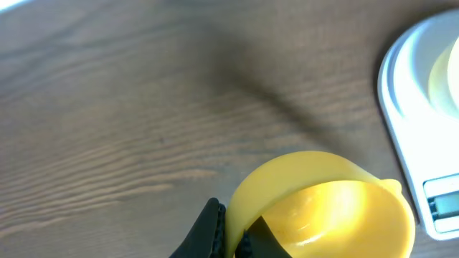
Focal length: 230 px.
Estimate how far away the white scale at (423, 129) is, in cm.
23.9
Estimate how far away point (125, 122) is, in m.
0.31
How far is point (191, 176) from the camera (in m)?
0.29
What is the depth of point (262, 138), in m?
0.28
